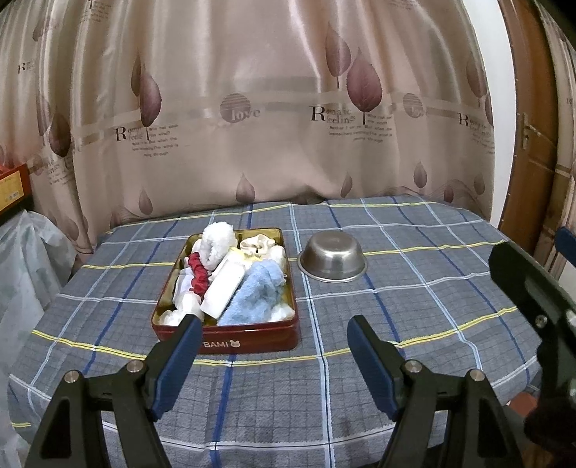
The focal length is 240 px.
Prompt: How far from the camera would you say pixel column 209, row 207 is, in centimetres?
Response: Roughly 64 centimeters.

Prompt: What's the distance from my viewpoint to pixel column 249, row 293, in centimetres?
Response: Roughly 27 centimeters.

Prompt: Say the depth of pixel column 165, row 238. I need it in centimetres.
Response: Roughly 52 centimeters.

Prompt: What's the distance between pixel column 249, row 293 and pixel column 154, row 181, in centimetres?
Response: Roughly 49 centimeters.

